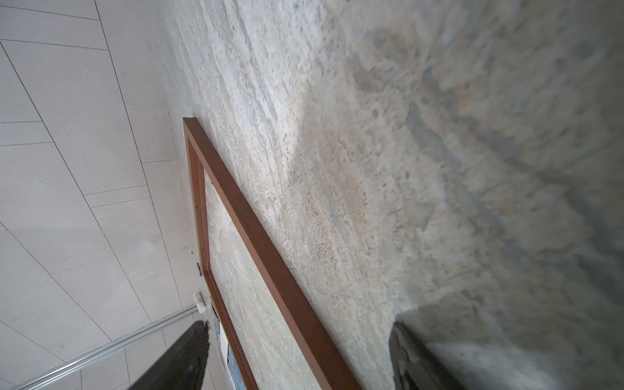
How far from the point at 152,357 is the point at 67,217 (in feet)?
2.167

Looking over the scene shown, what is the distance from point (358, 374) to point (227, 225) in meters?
0.211

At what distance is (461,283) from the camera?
0.069 meters

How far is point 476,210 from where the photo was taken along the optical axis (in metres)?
0.061

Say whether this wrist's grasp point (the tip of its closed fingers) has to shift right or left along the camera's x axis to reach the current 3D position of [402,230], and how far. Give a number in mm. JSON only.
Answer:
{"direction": "right", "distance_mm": 39}

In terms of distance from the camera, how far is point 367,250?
9.8 centimetres

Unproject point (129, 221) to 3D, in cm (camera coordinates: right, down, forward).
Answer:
(-45.9, 2.7, 58.6)

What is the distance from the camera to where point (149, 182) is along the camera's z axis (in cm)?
54.6

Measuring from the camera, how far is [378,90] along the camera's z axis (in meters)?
0.076

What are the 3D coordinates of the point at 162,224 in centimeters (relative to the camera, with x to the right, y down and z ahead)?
(-41.0, 3.8, 64.6)

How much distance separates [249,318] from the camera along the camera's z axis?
30.2cm

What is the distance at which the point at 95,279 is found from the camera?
640 mm

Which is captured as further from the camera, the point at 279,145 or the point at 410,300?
the point at 279,145

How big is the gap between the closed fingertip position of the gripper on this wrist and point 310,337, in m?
0.053

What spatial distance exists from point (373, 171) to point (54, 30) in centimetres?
52.0

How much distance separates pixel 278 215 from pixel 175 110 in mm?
343

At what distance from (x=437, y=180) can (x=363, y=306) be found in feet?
0.225

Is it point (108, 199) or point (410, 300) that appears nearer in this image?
point (410, 300)

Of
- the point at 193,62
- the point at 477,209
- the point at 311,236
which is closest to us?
the point at 477,209

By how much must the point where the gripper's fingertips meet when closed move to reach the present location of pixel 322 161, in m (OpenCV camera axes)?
(0.011, -0.073, 0.014)

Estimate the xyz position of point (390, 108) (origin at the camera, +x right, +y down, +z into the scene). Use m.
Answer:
(0.030, -0.032, 0.074)

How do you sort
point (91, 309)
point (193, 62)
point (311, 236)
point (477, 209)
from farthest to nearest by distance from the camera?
1. point (91, 309)
2. point (193, 62)
3. point (311, 236)
4. point (477, 209)

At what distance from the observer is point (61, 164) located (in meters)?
0.431

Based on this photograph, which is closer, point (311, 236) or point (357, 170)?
point (357, 170)

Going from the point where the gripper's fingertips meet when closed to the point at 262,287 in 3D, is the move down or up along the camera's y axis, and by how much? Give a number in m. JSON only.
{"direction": "down", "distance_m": 0.024}

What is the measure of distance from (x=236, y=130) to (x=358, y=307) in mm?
158

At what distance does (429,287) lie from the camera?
78 mm
